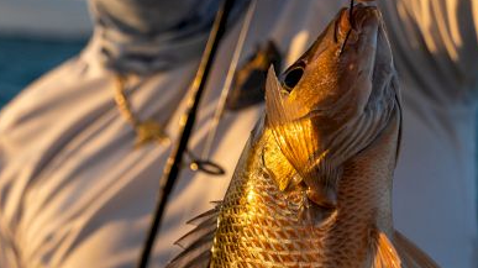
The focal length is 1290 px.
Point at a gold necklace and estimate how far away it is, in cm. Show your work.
Location: (137, 124)
Edge pixels: (114, 83), (161, 143)
Span in pixels = sqrt((161 - 114)^2 + (143 - 83)^2) = 76 px
Actual span: about 7.4 cm
Depth = focal length * actual span / span in pixels = 1290 * 7.4 / 76 = 125.6 cm
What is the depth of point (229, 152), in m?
1.163
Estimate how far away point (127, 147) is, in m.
1.254
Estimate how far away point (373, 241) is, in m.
0.843
